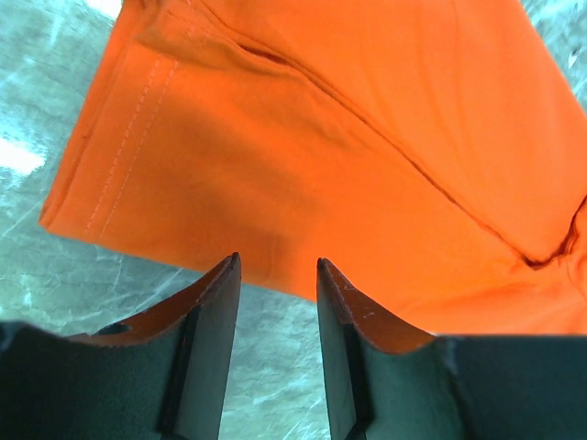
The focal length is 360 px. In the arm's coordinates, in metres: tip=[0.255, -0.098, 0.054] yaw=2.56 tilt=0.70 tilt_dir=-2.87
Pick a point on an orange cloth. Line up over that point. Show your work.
Orange cloth: pixel (396, 139)
Where the gripper would land: (241, 230)
Gap right in the picture ≈ 0.093 m
Gap up in the picture ≈ 0.041 m
Picture right, in the arm's axes = (cos(yaw), sin(yaw)) = (cos(2.56), sin(2.56)) = (-0.836, 0.549)
Picture up, in the arm's axes = (-sin(yaw), cos(yaw)) = (-0.549, -0.836)
Move = gap right × picture right + gap up × picture up = 0.093 × (-0.836, 0.549) + 0.041 × (-0.549, -0.836) = (-0.100, 0.017) m
New position = tip + move = (0.255, -0.098) + (-0.100, 0.017) = (0.155, -0.081) m
Length of the move = √((-0.100)² + 0.017²) = 0.101 m
Already lined up (within 0.02 m)? 0.101 ≥ 0.02, so no
